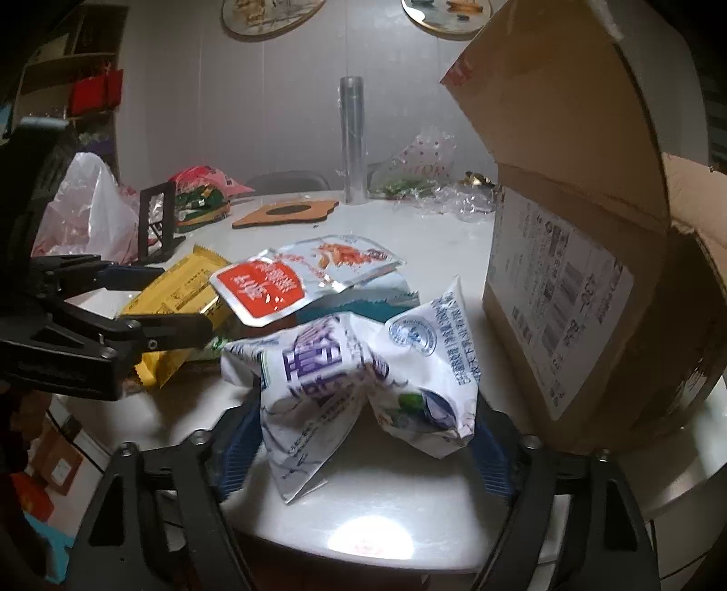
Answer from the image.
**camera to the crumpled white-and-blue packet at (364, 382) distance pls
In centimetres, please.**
9.6

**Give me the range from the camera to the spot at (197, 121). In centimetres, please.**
103.0

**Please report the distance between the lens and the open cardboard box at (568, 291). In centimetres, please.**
9.4

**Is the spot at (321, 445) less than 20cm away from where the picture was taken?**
yep

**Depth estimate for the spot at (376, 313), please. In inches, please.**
6.5

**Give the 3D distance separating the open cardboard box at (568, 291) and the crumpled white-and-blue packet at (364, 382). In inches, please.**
3.6

